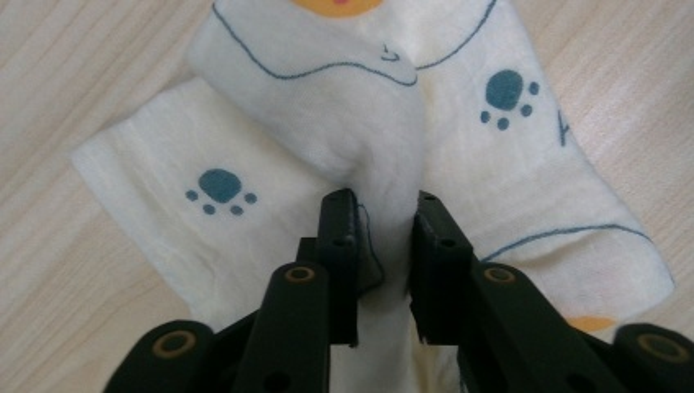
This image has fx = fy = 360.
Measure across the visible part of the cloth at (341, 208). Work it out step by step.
Physical span ≈ 12.3 cm
Opposite edges: (186, 301), (547, 87)
Span in the image = √((547 − 186)² + (301 − 87)²) = 420 px
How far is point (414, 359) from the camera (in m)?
0.102
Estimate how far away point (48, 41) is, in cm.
10.9
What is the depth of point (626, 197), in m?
0.111
